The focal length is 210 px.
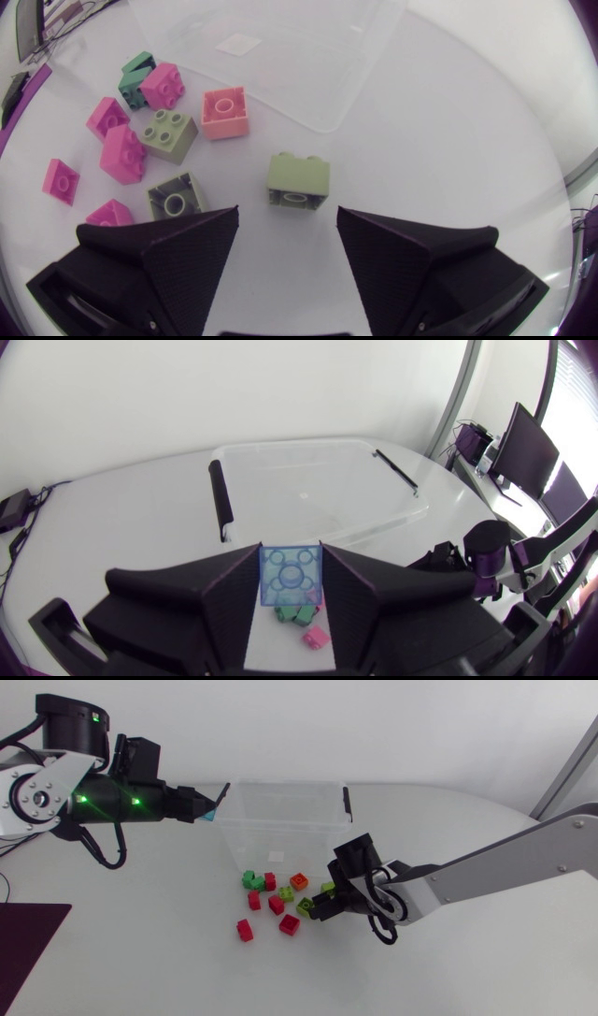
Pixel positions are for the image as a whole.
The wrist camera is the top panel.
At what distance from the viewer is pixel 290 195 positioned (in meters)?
0.116

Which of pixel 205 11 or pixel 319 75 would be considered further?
pixel 205 11

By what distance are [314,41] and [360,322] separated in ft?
0.900

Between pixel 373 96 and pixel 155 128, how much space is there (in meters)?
0.188

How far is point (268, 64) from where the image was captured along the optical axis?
197 millimetres

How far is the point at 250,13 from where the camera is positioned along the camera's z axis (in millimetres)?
261

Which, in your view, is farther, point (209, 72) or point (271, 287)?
point (209, 72)

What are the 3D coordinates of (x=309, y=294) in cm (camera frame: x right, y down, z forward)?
(1.1, 8.0, 10.5)

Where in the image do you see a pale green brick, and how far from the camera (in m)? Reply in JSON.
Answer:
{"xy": [299, 179], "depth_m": 0.106}

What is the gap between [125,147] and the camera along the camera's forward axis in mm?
111

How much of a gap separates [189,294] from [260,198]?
0.262 ft

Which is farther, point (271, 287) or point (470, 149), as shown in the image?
point (470, 149)

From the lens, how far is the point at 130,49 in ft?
0.702

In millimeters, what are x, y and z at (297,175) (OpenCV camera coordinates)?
(4, 9, 107)

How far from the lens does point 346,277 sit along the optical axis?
0.363 feet

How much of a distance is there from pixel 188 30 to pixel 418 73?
0.315m

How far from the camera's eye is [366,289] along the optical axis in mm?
72

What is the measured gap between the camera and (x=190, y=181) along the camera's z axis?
110 millimetres
